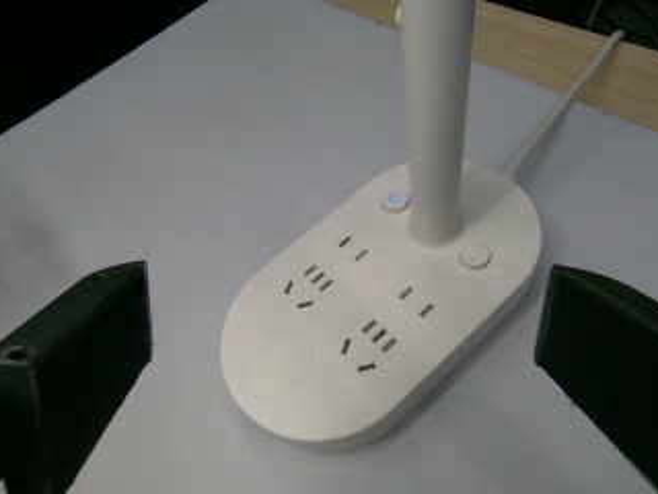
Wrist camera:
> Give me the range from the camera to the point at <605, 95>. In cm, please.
roughly 30.4 centimeters
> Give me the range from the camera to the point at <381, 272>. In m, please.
roughly 0.225 meters
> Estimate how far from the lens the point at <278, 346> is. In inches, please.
roughly 8.4 inches
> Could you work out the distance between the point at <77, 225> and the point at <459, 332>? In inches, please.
roughly 11.4 inches
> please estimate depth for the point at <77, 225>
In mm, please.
roughly 332 millimeters
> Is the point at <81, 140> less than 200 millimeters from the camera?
nope
